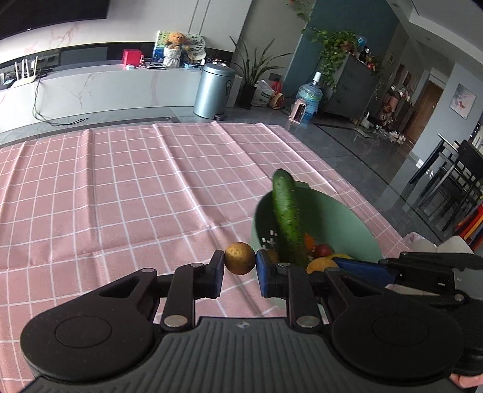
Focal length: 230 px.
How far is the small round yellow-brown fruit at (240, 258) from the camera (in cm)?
15.3
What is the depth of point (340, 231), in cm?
34.1
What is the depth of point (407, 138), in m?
4.273
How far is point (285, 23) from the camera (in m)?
1.775
